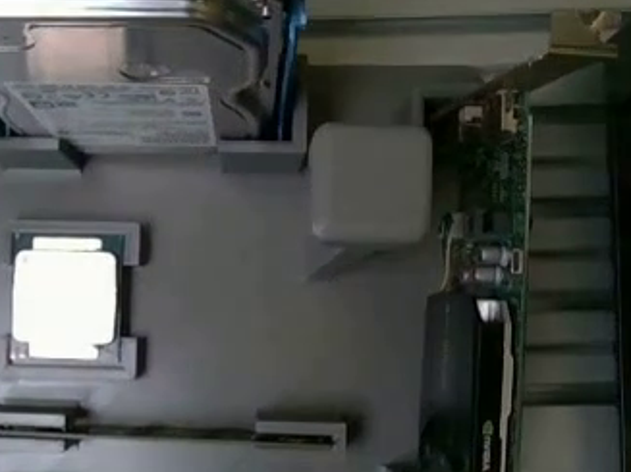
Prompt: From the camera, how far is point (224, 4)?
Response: 7.2 in

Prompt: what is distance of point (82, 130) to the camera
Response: 10.9 in

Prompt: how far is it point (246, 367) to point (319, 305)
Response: 1.6 in

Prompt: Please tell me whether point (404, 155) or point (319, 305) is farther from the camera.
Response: Point (319, 305)

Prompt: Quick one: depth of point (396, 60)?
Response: 13.6 in

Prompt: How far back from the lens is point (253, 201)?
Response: 12.7 in

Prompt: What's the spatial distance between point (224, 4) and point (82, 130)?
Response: 4.5 in

